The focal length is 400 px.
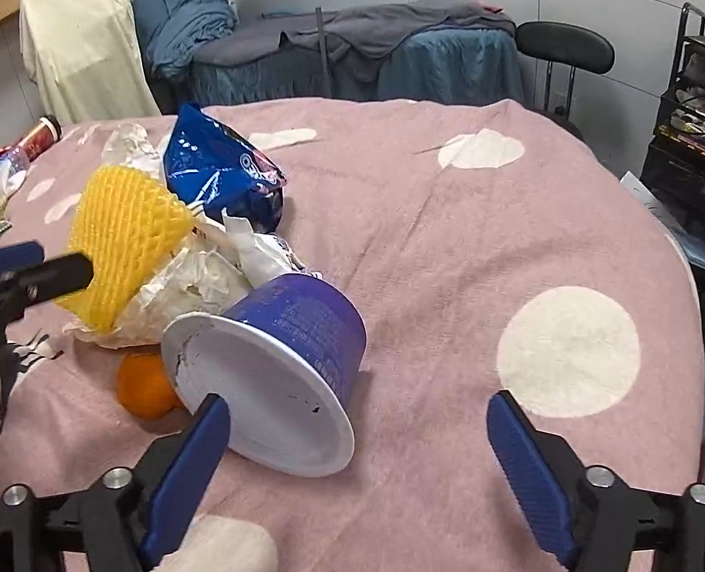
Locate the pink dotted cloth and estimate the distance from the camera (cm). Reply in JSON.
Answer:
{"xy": [480, 267], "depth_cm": 19.7}

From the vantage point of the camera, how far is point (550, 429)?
0.135 metres

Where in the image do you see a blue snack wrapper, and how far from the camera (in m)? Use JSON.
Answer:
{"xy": [223, 171], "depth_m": 0.237}

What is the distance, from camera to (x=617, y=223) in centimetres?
20.4

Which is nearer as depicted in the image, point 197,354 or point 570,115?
point 197,354

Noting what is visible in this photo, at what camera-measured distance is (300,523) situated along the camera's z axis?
14.1 centimetres

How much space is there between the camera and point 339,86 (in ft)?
2.851

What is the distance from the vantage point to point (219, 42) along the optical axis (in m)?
1.416

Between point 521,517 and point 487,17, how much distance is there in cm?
121.5

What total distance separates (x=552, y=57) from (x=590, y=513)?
1.231m

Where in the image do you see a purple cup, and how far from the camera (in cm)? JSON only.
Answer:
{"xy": [300, 325], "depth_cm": 14.8}

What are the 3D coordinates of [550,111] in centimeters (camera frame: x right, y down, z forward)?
(62.6, -56.1, 106.0)

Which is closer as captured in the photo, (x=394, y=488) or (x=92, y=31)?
(x=394, y=488)

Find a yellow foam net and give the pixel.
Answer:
(126, 228)

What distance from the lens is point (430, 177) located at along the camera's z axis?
257 millimetres

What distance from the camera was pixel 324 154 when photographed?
317mm

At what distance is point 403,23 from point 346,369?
915 mm

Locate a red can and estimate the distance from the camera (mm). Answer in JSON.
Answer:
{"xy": [40, 135], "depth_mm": 694}

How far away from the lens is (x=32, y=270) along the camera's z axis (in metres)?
0.129

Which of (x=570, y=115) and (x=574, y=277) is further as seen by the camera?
(x=570, y=115)

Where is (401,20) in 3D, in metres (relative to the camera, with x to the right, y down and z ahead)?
(0.116, -0.642, 0.794)

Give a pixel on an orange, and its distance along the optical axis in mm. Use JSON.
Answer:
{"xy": [146, 389], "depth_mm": 185}

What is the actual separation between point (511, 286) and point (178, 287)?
0.160 meters
